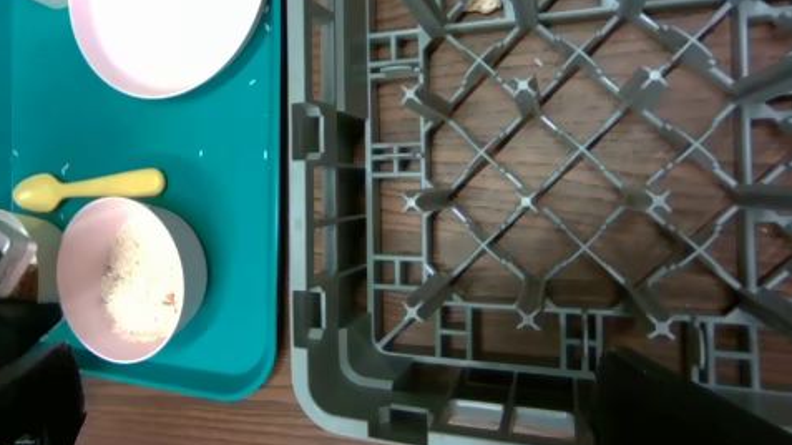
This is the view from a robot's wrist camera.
* **fingertips to the yellow spoon at (39, 193):** 17 in.
* **sideways move to the small white bowl at (92, 233):** 7 in left.
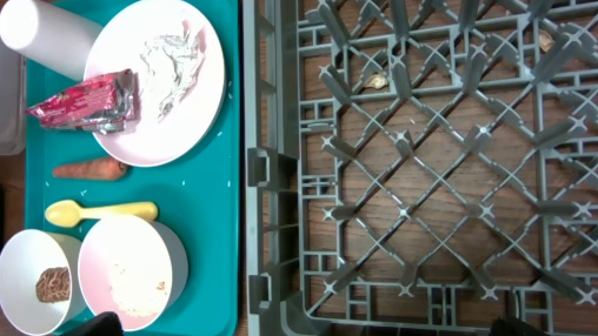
* **fingertips to the teal tray at (192, 186):** 14 in.
* **sideways move to the grey dish rack at (422, 32):** 4 in right.
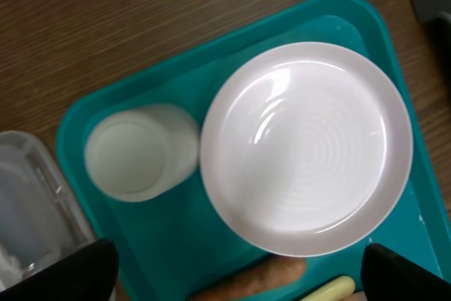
* **fingertips to the round pale plate at (307, 145):** 7 in.
* **sideways move to the white cup at (142, 144):** 2 in left.
